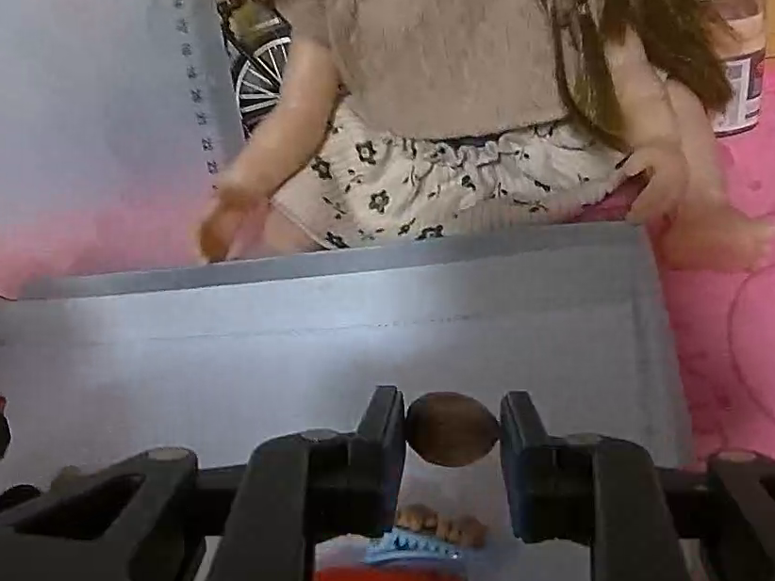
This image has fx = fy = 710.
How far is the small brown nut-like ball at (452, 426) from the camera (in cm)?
13.6
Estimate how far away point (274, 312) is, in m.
0.238
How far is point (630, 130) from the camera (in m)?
0.221
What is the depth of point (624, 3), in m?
0.225
